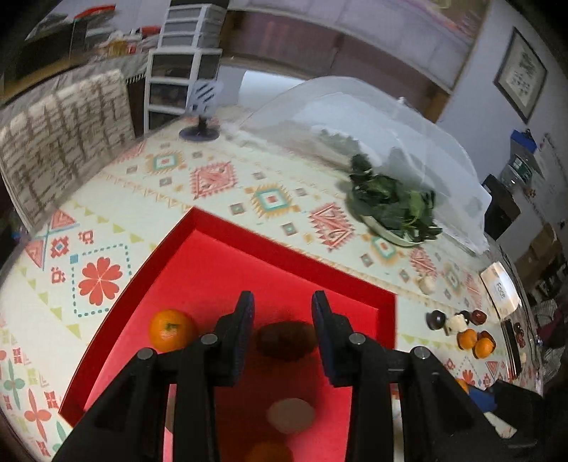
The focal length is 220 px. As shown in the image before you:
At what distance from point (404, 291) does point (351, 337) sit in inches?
9.27

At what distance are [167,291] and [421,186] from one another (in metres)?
0.451

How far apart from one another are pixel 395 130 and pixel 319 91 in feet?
0.640

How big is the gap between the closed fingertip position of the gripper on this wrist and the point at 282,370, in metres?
0.079

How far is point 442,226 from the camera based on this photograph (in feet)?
1.357

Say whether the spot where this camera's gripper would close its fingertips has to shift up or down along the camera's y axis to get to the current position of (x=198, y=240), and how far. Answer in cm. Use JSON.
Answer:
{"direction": "up", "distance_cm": 3.5}

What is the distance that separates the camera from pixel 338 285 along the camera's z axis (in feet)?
0.713

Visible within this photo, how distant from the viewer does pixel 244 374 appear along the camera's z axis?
5.83 inches

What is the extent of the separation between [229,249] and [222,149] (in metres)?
0.224

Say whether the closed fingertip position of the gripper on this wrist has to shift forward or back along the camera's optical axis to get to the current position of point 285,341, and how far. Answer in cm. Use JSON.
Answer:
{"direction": "forward", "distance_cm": 2.1}

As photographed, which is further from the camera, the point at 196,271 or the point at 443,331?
the point at 443,331

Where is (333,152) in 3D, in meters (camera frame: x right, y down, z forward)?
(0.101, -0.176, 0.409)

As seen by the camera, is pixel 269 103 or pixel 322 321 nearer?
pixel 322 321

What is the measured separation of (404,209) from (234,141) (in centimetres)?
32.5

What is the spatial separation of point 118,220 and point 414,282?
15.98 inches

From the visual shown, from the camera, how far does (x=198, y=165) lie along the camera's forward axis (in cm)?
30.6

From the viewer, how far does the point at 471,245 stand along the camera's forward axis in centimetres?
39.5

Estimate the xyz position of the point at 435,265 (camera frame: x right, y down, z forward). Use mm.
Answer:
(281, 47, 329)

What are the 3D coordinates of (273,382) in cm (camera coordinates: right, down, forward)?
(-0.8, 11.6, 15.0)

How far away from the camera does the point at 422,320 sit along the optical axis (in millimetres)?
238

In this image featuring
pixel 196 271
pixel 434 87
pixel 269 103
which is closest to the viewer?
pixel 196 271

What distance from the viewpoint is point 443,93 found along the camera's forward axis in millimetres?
859

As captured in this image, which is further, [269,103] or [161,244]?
[269,103]

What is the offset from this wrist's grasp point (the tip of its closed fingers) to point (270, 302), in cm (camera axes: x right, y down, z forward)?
(-1.2, 2.4, 6.8)

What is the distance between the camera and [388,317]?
0.655ft

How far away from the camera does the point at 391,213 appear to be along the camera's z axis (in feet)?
0.934

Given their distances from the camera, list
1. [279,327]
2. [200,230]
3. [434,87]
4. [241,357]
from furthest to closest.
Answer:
1. [434,87]
2. [200,230]
3. [279,327]
4. [241,357]
